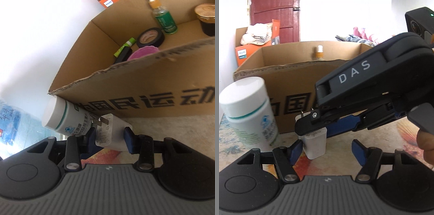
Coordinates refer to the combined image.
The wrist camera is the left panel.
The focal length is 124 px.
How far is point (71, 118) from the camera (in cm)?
16.6
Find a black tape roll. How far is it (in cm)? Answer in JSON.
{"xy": [150, 36], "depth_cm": 23.2}
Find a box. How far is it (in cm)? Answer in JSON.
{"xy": [140, 82], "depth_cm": 9.1}
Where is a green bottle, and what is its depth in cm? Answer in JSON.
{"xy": [165, 21], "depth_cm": 18.6}
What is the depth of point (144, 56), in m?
0.065
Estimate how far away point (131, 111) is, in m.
0.162
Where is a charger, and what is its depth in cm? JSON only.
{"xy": [107, 132], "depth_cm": 13.6}
